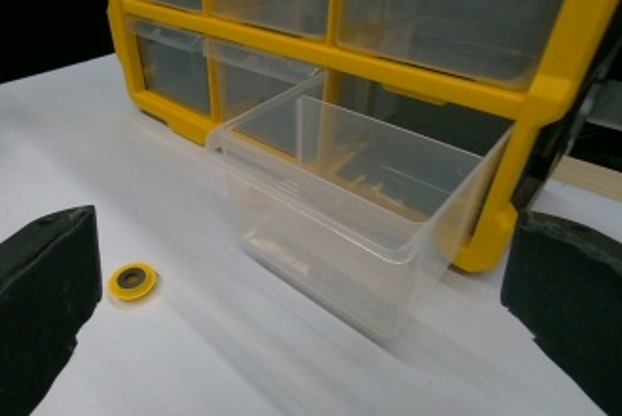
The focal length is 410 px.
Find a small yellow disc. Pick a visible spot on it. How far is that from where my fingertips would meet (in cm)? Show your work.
Where the fingertips would meet: pixel (291, 212), depth ~ 11.2 cm
Small yellow disc: pixel (133, 280), depth ~ 26.5 cm
Forward = object depth - fingertip depth = 26.5 - 11.2 = 15.3 cm
Right of the fingertips ~ -8.9 cm
Down from the fingertips ~ 5.3 cm
Straight-line distance = sqrt(forward**2 + right**2 + down**2) = sqrt(15.3**2 + (-8.9)**2 + 5.3**2) = 18.5 cm
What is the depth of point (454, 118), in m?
0.25
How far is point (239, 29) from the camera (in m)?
0.31
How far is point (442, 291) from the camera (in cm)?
25.5
